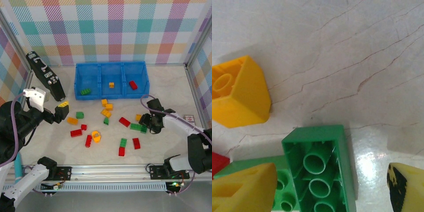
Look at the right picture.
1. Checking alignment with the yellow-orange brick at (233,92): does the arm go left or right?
Left
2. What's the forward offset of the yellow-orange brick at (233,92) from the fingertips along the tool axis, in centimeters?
1.4 centimeters
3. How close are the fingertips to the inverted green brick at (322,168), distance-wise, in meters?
0.006 meters
